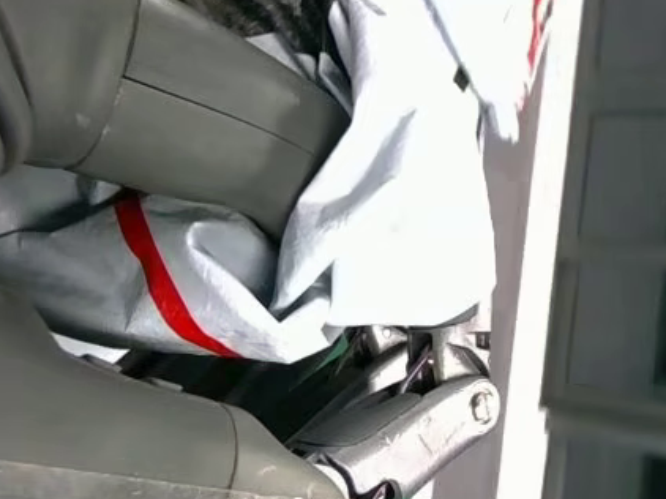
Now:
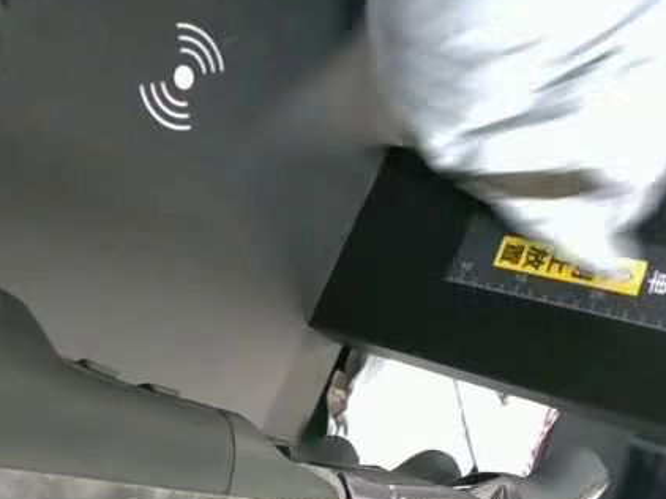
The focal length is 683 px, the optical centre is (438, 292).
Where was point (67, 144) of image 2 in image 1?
out of view
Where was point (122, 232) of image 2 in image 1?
out of view
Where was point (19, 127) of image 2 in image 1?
out of view
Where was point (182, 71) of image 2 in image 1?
out of view
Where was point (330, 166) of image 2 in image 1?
out of view
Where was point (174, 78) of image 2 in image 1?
out of view
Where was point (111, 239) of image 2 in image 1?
out of view
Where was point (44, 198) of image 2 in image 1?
out of view
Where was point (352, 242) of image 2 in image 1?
out of view
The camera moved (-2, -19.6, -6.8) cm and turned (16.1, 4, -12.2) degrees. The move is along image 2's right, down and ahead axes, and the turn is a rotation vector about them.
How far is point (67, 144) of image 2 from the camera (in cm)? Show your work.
Same point in image 1: out of view, so can't triangulate
Depth ≈ 31.5 cm
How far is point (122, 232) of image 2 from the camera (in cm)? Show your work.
Same point in image 1: out of view, so can't triangulate
Depth ≈ 34.6 cm
